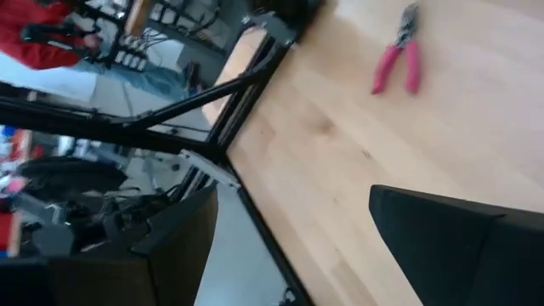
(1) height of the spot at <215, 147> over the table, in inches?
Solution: about 0.9 inches
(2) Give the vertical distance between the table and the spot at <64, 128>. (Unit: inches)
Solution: about 12.6 inches
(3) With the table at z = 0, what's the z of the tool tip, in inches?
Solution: about 12.1 inches
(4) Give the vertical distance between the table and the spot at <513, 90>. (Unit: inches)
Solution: about 0.0 inches
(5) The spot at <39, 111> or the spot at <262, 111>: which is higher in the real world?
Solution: the spot at <39, 111>
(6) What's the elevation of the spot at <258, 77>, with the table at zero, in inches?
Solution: about 1.1 inches
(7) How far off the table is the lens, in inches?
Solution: about 15.5 inches
